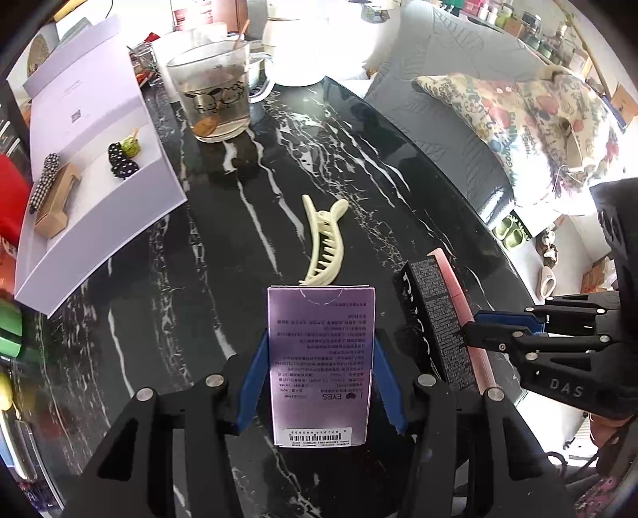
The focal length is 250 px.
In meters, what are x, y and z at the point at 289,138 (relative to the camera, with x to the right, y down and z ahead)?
(-0.032, -0.145, 0.242)

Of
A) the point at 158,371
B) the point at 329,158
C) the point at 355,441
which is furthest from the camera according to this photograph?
the point at 329,158

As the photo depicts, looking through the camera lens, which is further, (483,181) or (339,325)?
(483,181)

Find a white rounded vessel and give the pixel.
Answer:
(296, 48)

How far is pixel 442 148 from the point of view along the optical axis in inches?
14.00

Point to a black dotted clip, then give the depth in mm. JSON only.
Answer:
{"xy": [121, 161], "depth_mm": 196}

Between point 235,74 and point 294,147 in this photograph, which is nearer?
point 235,74

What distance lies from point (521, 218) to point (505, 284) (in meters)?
1.507

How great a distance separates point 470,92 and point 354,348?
0.365 meters

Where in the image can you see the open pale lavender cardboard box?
(99, 167)

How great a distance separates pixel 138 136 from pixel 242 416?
38.5cm

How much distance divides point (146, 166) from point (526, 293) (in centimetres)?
36.9

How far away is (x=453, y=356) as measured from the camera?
13.9 cm

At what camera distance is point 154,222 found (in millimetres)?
190

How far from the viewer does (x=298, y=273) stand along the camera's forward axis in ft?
0.587

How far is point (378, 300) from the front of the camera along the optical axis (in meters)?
0.174

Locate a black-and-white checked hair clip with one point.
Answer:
(42, 181)

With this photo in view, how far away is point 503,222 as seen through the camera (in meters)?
1.114

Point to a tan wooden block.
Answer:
(57, 205)

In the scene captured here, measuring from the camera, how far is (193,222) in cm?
19.2

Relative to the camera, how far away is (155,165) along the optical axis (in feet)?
0.494

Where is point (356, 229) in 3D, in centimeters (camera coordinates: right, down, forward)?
(3.1, -3.3, 19.7)
